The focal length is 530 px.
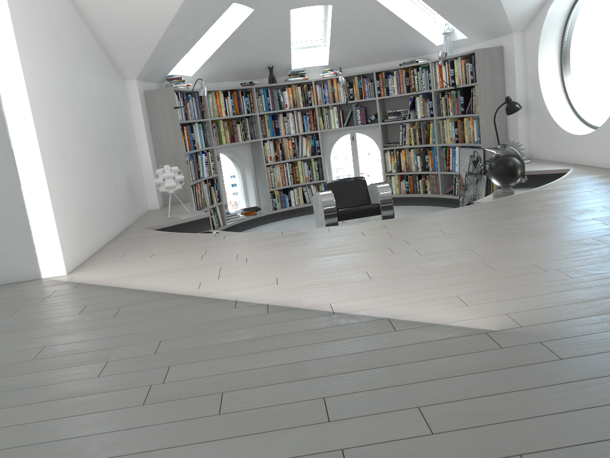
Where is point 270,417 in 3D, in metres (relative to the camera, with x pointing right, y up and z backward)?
(-0.10, -0.60, -1.54)

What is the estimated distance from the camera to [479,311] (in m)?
2.09

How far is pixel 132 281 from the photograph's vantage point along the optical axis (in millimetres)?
3180

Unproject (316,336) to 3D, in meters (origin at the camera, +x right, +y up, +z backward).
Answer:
(0.04, -0.48, -2.06)

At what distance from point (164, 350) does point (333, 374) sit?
750mm

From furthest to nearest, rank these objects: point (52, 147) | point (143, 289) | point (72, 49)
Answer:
point (72, 49) → point (52, 147) → point (143, 289)

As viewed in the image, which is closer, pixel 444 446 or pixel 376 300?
pixel 444 446

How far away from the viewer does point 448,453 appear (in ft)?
4.21

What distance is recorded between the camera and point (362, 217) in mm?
6023

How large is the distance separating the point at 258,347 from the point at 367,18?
20.1 ft

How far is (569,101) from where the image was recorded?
586cm

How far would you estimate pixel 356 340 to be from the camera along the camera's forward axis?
6.47ft

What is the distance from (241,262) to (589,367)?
213cm

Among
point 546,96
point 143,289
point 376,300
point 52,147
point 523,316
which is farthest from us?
point 546,96

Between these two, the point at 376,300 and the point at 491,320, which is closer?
the point at 491,320

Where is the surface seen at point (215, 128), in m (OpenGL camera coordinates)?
(-1.25, 1.17, -7.33)

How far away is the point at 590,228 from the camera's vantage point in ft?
9.99

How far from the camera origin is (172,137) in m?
6.27

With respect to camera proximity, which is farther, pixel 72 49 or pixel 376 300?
pixel 72 49

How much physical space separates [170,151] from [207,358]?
466 centimetres

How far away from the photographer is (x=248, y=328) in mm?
2228

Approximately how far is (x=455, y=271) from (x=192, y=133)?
494 cm

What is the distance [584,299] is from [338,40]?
631 cm
